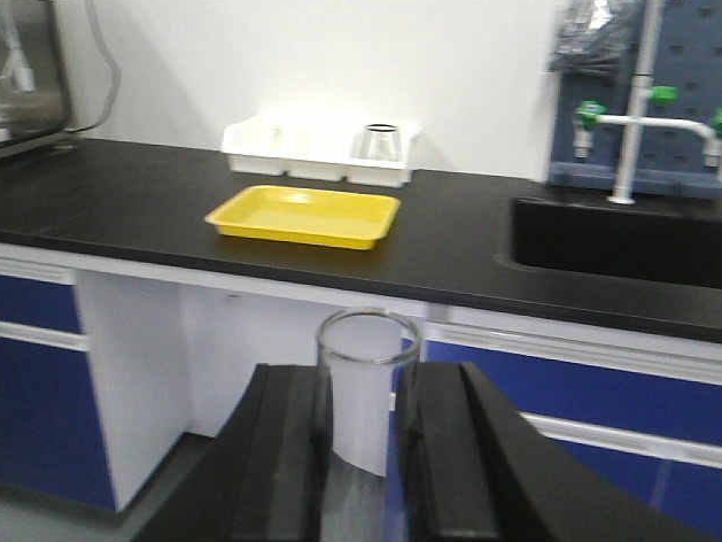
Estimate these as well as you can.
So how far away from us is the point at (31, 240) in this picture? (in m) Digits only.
1.031
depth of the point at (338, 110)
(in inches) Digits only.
61.5
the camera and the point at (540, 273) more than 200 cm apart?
no
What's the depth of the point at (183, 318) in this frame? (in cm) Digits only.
149.4
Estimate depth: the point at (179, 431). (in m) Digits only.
1.574
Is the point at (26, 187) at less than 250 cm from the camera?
yes
